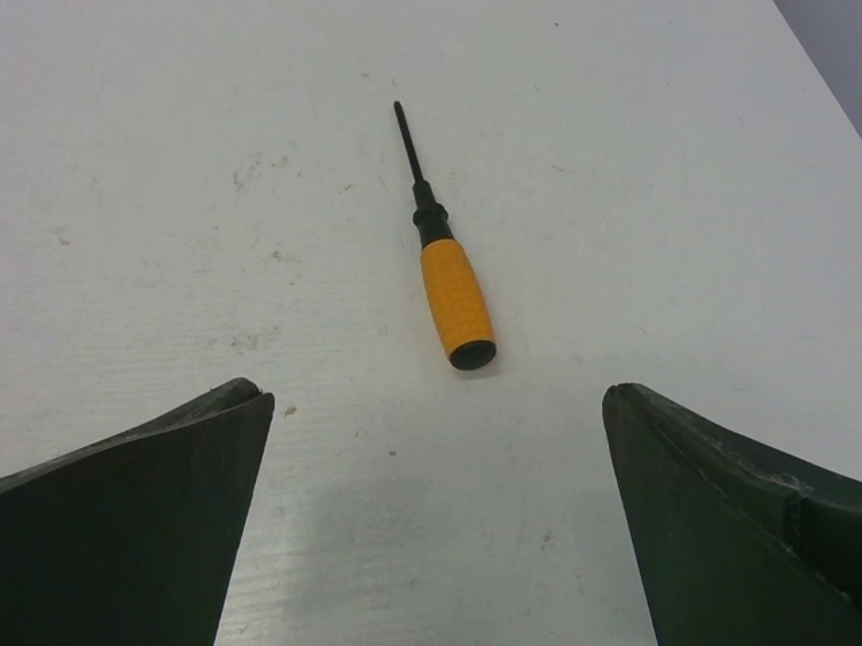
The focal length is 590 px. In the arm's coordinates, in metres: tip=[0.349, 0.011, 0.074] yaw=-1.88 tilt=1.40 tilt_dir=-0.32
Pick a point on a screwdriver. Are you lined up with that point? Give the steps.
Screwdriver: pixel (457, 303)
Where the gripper would land if lowered vertically: (424, 475)
Offset right in the image ~ 0.011 m
Offset up in the image ~ 0.061 m
Image right, in the arm's axes = (cos(yaw), sin(yaw)) = (cos(-1.88), sin(-1.88)) = (-0.304, -0.953)
Image up, in the arm's axes = (-sin(yaw), cos(yaw)) = (0.953, -0.304)
Move = offset right * image right + offset up * image up = 0.011 * (-0.304, -0.953) + 0.061 * (0.953, -0.304) = (0.055, -0.029) m
Target = tip + move = (0.349, 0.011) + (0.055, -0.029) = (0.404, -0.018) m
Length of the move = sqrt(0.055**2 + (-0.029)**2) = 0.062 m
Lined up (within 0.02 m)? 0.062 >= 0.02, so no
